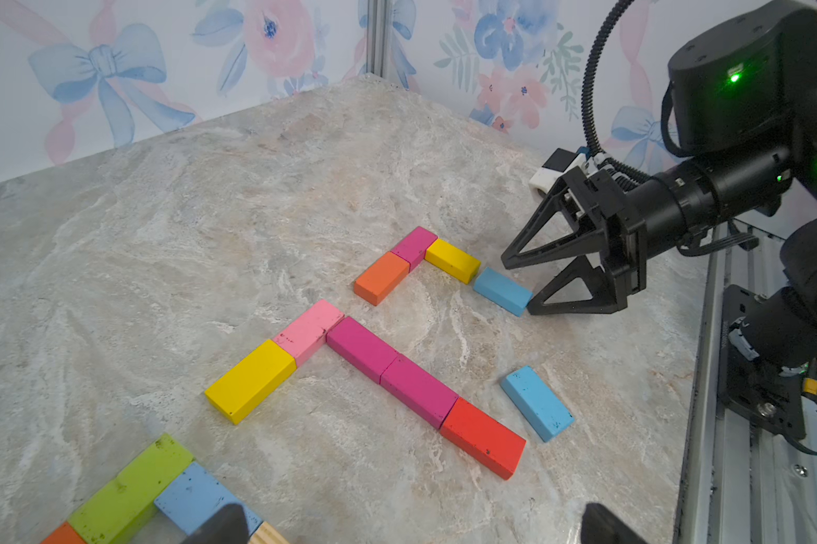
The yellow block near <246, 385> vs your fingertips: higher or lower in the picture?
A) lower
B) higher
B
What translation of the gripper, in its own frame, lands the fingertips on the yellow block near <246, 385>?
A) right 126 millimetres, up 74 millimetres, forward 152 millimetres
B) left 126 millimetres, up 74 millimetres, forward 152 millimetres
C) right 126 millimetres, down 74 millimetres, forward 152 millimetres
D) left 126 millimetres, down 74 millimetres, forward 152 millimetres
D
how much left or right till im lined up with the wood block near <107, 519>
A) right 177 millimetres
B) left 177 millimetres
B
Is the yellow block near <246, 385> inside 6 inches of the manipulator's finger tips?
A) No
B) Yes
A
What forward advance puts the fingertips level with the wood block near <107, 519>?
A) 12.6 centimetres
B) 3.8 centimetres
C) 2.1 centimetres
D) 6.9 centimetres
D
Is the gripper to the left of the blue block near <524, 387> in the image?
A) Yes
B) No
A
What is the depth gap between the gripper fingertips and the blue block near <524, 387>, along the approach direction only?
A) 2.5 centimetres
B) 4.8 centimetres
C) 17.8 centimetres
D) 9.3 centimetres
C
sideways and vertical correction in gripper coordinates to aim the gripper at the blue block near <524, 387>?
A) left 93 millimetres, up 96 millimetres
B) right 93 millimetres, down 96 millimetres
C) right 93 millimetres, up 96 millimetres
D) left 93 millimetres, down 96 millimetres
B
